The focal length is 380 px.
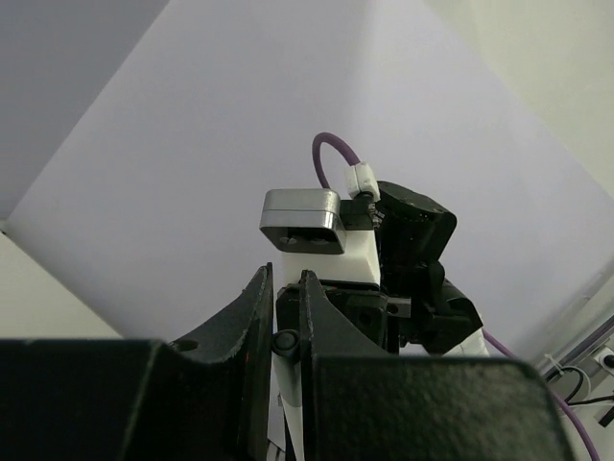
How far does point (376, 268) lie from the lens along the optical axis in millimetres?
228

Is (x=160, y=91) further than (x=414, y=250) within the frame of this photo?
Yes

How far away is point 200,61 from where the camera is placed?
715mm

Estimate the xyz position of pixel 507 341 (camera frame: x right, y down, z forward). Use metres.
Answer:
(0.415, 0.223, 0.768)

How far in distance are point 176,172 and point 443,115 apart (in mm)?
532

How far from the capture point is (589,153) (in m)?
0.71

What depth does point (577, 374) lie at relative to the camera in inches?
26.99

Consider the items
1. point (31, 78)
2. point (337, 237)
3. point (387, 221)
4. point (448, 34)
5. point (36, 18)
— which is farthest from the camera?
point (448, 34)

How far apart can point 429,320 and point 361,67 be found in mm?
553

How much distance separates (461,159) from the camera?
721mm

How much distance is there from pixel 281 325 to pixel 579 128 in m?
0.77

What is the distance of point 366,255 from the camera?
0.712 feet

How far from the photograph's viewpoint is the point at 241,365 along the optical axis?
0.230 ft

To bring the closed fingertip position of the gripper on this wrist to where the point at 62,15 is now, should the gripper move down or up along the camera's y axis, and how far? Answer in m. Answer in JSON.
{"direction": "up", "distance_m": 0.338}

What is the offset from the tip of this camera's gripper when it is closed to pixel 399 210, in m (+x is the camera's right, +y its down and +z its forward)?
(0.072, -0.033, 0.117)

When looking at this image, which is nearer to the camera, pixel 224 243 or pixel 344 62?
pixel 344 62

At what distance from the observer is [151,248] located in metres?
0.77

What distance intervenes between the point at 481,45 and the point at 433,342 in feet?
2.03

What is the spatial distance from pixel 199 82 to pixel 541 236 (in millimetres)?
735

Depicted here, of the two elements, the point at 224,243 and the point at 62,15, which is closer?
the point at 62,15

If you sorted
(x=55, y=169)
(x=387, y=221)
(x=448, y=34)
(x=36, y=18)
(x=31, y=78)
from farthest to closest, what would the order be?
(x=55, y=169)
(x=448, y=34)
(x=31, y=78)
(x=36, y=18)
(x=387, y=221)

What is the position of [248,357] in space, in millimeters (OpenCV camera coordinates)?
(-12, 26, 78)

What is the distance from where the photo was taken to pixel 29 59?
1.822 feet

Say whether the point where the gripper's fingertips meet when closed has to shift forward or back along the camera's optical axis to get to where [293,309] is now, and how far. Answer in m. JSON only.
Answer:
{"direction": "forward", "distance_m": 0.063}

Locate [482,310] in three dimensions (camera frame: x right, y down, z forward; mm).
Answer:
(360, 158, 761)

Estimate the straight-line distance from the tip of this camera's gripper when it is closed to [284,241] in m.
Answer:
0.07

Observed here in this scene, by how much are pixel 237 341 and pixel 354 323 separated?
0.434 feet
